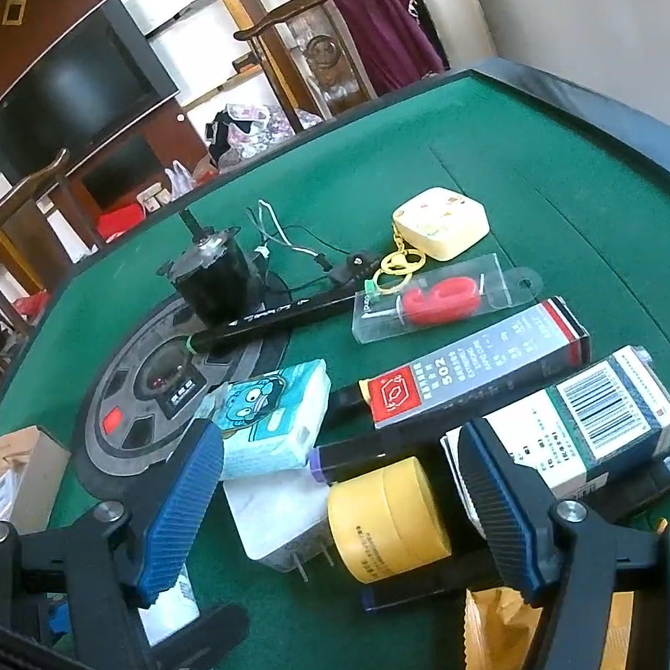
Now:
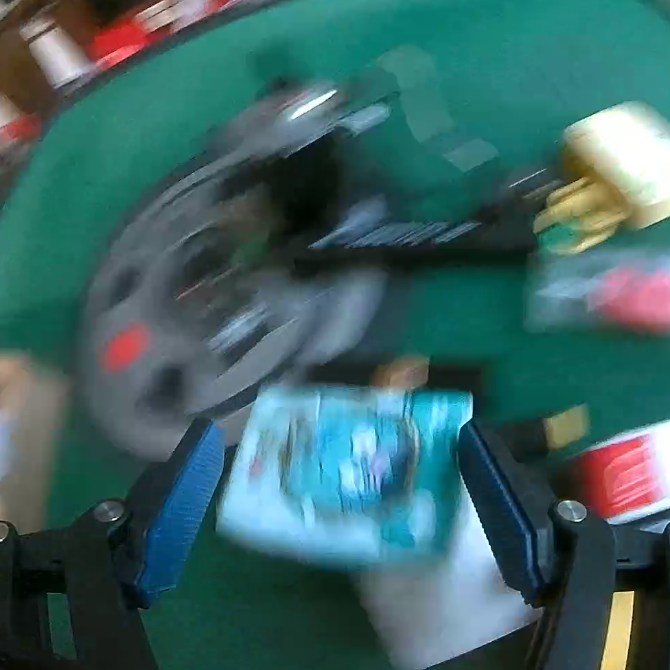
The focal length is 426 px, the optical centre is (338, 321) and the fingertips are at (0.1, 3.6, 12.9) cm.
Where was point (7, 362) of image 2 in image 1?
[26, 433]
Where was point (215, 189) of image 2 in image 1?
[177, 315]
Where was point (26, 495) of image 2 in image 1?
[32, 526]
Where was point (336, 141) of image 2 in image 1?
[237, 258]
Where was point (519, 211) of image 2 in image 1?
[355, 275]
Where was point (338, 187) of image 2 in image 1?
[246, 293]
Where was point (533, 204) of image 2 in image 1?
[367, 269]
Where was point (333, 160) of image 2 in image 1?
[236, 272]
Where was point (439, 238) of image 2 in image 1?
[300, 305]
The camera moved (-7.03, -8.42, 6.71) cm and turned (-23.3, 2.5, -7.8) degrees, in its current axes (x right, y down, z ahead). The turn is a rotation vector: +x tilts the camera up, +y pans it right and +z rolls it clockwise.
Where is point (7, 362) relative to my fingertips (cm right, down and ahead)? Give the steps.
In image 1: (26, 433)
Lens distortion: too large to triangulate
Depth ~ 20.8 cm
Right of the camera ~ -21.0 cm
Down from the camera ~ 2.6 cm
Offset = (right, down, depth) - fingertips = (-21.0, 2.6, 20.8) - (0.1, 3.6, 12.9) = (-21.1, -1.0, 7.9) cm
Would closing now pinch that exact spot? no
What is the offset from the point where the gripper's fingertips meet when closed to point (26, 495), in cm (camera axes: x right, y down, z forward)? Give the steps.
In image 1: (32, 526)
Lens distortion: significant, but it mostly cancels in the depth
Without the rotation = (32, 526) rotated by (23.3, -2.5, 7.8) degrees = (18, 302)
Parallax in y = 302 - 495 = -193 px
Pixels from centre = 302 - 321 = -19 px
Depth = (focal length * move down - pixels from centre * move ahead) / parallax = (426 * (-8.42) - (-19) * 6.71) / (-193) = (-3586.92 - (-127.49)) / (-193) = -3459.43 / (-193) = 17.9 cm
Right of the camera ~ -17.9 cm
Down from the camera ~ 9.9 cm
Offset = (right, down, depth) - fingertips = (-17.9, 9.9, 17.9) - (0.1, 3.6, 12.9) = (-18.0, 6.3, 5.0) cm
Would closing now pinch that exact spot? no
